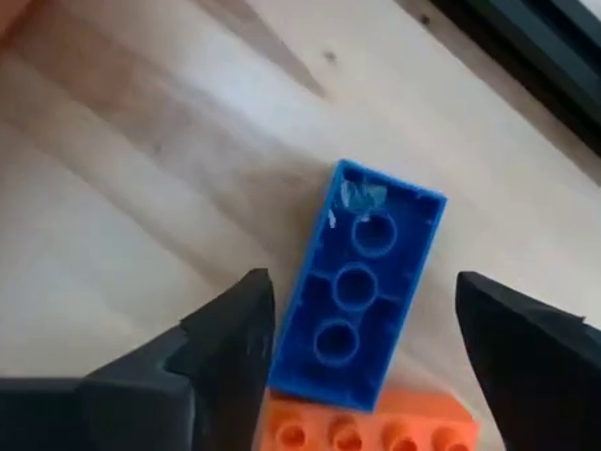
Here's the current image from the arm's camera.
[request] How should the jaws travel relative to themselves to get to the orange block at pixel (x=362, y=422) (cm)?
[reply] left by 0.0, down by 4.7 and forward by 0.2
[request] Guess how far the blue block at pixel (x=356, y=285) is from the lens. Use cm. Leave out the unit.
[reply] 12.4
